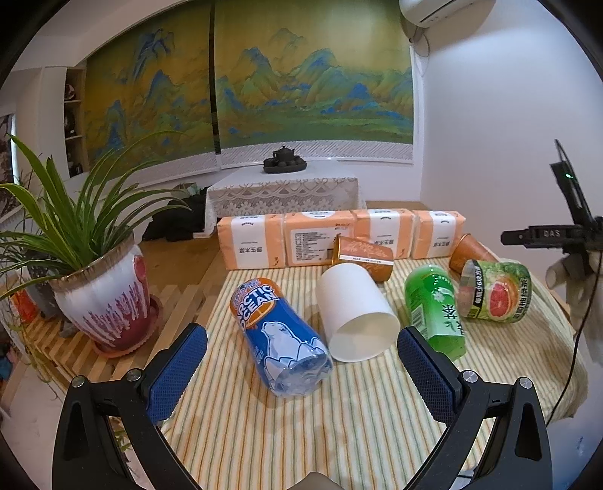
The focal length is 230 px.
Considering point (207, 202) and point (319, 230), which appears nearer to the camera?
point (319, 230)

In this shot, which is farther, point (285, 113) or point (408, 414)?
point (285, 113)

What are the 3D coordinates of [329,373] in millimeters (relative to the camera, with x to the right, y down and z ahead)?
(24, 108, 195)

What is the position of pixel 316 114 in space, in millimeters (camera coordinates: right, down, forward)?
(100, -1012, 1427)

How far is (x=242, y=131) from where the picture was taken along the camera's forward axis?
147.5cm

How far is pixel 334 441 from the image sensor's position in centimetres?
15.1

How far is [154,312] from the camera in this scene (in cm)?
31.5

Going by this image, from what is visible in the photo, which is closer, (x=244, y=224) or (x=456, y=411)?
(x=456, y=411)

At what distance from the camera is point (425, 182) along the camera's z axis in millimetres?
1604

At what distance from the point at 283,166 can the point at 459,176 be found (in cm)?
107.9

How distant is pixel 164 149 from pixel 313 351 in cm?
194.3

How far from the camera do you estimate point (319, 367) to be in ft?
0.59

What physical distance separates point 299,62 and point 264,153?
0.76 metres

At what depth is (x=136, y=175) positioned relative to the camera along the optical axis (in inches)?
60.83

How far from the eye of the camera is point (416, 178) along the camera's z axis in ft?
5.44

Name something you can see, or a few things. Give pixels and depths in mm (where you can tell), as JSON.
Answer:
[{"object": "green tea bottle", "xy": [435, 309], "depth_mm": 207}, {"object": "striped cloth", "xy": [302, 422], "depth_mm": 170}, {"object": "white paper cup", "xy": [354, 313], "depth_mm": 198}, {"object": "potted plant", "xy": [102, 294]}, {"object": "grapefruit-label cup", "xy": [496, 296], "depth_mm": 210}, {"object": "blue Arctic Ocean bottle", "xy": [281, 339], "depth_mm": 181}]

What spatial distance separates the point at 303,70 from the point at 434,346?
1.76m

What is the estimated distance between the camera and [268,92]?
4.366 feet
